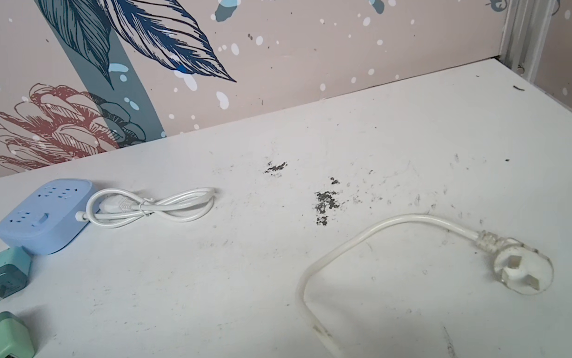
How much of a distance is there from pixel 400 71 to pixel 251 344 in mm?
447

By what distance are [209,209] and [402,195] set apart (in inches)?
8.29

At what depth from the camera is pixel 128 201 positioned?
384 millimetres

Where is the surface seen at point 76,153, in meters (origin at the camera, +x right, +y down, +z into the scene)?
(-0.369, -0.039, 0.558)

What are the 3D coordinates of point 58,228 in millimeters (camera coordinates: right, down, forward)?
(-259, 54, 355)

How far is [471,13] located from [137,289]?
0.55 m

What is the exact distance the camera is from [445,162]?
0.33 m

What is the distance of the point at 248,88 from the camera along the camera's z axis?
51.6 centimetres

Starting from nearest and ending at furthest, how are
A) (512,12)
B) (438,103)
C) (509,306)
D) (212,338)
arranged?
1. (509,306)
2. (212,338)
3. (438,103)
4. (512,12)

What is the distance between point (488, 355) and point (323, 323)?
0.356ft

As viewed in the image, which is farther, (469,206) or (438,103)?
(438,103)

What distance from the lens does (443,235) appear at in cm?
26.6

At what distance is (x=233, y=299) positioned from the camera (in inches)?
10.38

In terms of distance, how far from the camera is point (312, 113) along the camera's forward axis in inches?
18.52

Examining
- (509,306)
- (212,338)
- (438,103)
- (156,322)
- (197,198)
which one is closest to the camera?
(509,306)

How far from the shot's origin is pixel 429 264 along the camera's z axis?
0.25m

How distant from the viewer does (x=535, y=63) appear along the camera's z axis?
18.63 inches

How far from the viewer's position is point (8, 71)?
1.591 ft

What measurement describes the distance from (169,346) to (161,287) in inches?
2.39

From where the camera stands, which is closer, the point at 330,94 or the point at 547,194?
the point at 547,194

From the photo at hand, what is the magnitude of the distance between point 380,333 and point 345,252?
0.240ft

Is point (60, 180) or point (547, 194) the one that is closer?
point (547, 194)

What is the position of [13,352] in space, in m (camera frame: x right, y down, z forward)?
(-0.226, 0.135, 0.252)
